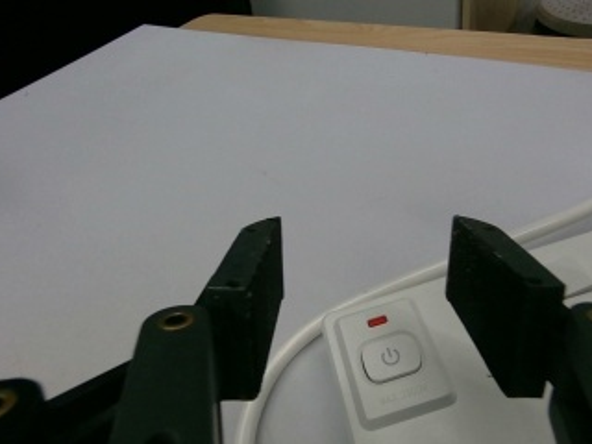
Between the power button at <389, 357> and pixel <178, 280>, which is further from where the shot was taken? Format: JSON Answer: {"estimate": "pixel <178, 280>"}
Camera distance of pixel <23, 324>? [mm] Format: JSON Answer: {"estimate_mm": 213}
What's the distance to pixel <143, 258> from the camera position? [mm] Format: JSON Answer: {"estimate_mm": 225}
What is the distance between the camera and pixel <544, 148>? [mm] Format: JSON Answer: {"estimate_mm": 208}
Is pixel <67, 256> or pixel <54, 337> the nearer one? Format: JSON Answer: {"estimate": "pixel <54, 337>"}
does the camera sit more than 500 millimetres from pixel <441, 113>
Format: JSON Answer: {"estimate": false}
